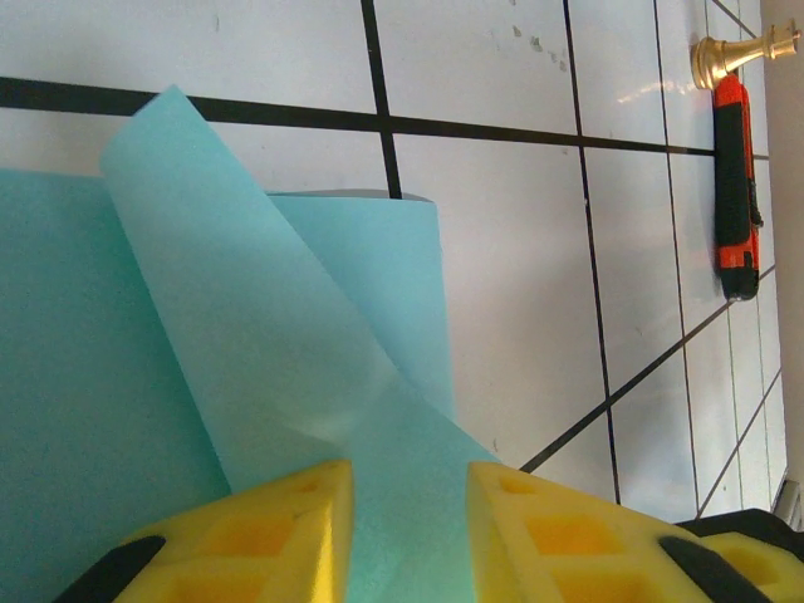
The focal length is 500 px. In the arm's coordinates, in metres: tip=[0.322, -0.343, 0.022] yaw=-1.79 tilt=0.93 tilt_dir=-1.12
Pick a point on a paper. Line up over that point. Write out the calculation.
Paper: at (239, 327)
Going straight down, the gripper lands at: (383, 478)
Offset right in the image ≈ -0.029 m
Offset up in the image ≈ 0.029 m
Image right, in the arm's axes = (cos(yaw), sin(yaw)) = (cos(-1.79), sin(-1.79)) = (-0.217, -0.976)
Image up, in the arm's axes = (-sin(yaw), cos(yaw)) = (0.976, -0.217)
Move = offset right · image right + offset up · image up = -0.029 · (-0.217, -0.976) + 0.029 · (0.976, -0.217) = (0.035, 0.022) m
Target = tip + move = (0.322, -0.343) + (0.035, 0.022) = (0.357, -0.321) m
Distance to move = √(0.035² + 0.022²) = 0.041 m
Lined up already (within 0.02 m)? 0.041 ≥ 0.02, so no
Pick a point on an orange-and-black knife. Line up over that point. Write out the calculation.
Orange-and-black knife: at (736, 189)
Going straight down, the gripper lands at: (383, 478)
Offset right in the image ≈ 0.295 m
Offset up in the image ≈ 0.118 m
Image right, in the arm's axes = (cos(yaw), sin(yaw)) = (cos(-1.79), sin(-1.79)) = (-0.217, -0.976)
Image up, in the arm's axes = (-sin(yaw), cos(yaw)) = (0.976, -0.217)
Move = offset right · image right + offset up · image up = 0.295 · (-0.217, -0.976) + 0.118 · (0.976, -0.217) = (0.051, -0.314) m
Target = tip + move = (0.322, -0.343) + (0.051, -0.314) = (0.373, -0.657) m
Distance to move = √(0.051² + (-0.314)²) = 0.318 m
Lined up already (within 0.02 m)? 0.318 ≥ 0.02, so no
